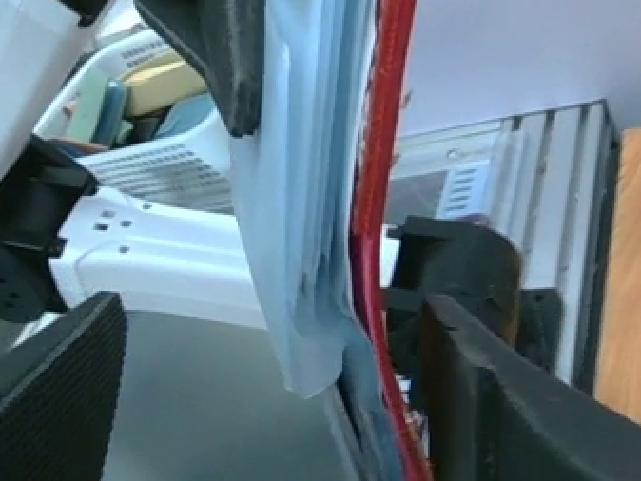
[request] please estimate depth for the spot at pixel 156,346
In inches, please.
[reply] 29.4
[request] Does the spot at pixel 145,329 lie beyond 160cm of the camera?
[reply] Nope.
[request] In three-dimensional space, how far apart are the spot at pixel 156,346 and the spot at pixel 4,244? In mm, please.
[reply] 316
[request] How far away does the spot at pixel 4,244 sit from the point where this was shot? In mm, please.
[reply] 446
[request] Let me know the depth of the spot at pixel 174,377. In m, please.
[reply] 0.705
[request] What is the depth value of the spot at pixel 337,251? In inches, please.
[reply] 4.5
